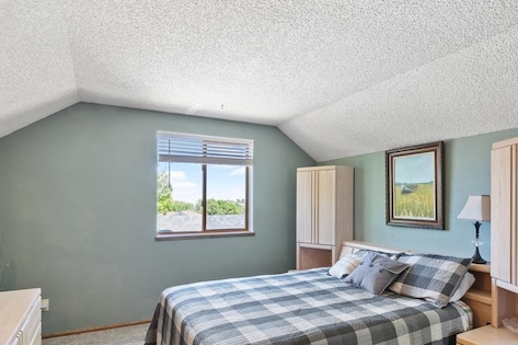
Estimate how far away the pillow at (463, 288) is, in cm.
251.8
